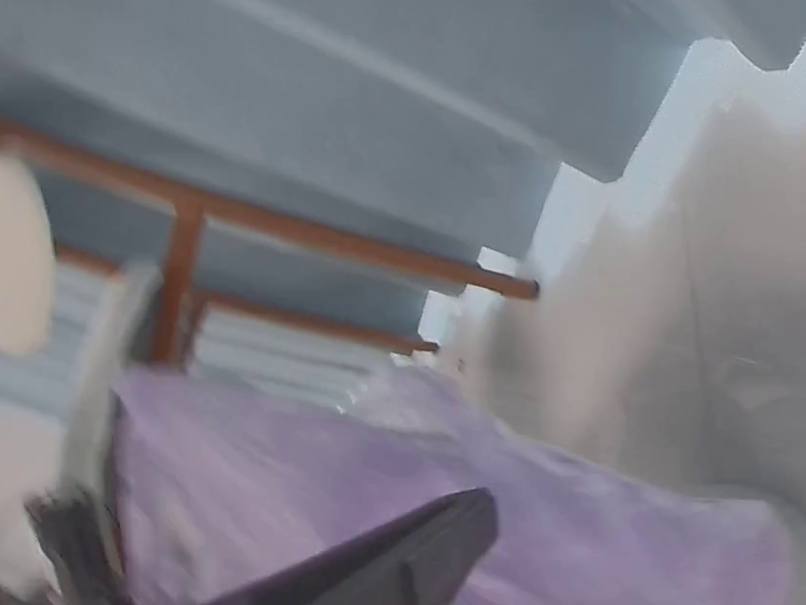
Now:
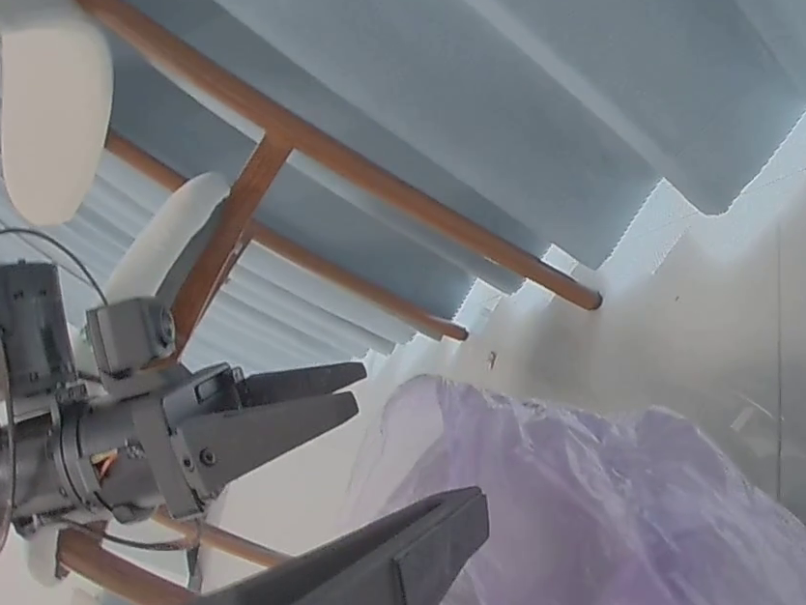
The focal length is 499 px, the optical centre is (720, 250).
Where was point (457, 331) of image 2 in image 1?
[427, 346]
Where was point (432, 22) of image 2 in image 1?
[296, 63]
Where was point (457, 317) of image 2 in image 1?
[423, 332]
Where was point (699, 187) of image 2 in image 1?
[588, 160]
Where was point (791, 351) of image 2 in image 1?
[708, 307]
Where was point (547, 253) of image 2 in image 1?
[478, 255]
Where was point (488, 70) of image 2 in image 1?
[363, 93]
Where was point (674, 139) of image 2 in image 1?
[549, 118]
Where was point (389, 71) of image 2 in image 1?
[270, 120]
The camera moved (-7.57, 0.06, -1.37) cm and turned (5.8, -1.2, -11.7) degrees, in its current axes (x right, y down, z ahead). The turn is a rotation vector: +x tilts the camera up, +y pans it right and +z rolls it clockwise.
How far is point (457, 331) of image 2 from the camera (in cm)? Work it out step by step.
Same point in image 1: (427, 346)
Lens distortion: too large to triangulate
Depth by eye ~ 78.4 cm
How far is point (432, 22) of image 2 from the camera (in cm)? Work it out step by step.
Same point in image 1: (296, 63)
Lens distortion: too large to triangulate
Depth by eye ~ 38.9 cm
